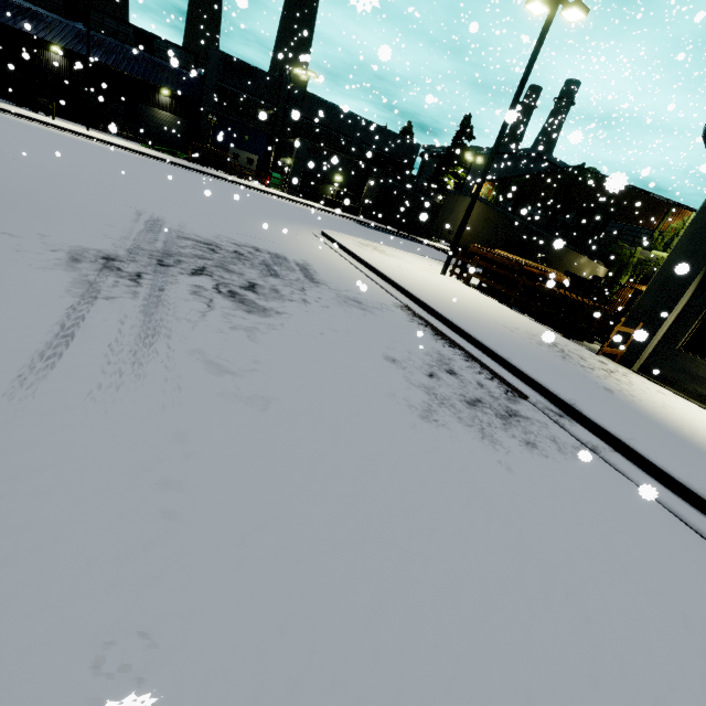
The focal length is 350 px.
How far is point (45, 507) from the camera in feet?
6.76

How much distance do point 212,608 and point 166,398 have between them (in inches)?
75.0

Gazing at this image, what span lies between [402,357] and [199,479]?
3985mm

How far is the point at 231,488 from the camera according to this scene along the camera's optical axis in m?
2.59

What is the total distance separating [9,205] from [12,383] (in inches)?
244

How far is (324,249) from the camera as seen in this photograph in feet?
44.3

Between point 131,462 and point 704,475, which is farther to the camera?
point 704,475

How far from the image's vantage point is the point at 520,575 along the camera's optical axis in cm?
268

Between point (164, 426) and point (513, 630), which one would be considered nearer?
point (513, 630)

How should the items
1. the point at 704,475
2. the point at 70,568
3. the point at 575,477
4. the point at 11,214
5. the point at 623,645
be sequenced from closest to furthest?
the point at 70,568 → the point at 623,645 → the point at 575,477 → the point at 704,475 → the point at 11,214

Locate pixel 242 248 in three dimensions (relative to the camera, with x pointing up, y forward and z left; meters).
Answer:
(2.78, 9.43, 2.96)

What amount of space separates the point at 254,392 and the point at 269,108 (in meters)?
43.3

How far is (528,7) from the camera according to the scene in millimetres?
12711

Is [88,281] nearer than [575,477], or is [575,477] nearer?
[575,477]

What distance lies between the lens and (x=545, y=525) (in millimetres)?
3275

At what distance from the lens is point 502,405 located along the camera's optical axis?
5.48 metres

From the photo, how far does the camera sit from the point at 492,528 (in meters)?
3.03

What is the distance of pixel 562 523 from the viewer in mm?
3377

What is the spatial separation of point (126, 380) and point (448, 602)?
126 inches

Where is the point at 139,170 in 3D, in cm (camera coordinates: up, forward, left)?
(909, 1758, 1063)

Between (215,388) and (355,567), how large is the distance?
2.16 meters

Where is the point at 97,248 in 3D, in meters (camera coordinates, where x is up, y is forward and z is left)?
(1.80, 6.09, 4.41)

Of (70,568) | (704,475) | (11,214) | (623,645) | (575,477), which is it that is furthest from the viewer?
(11,214)
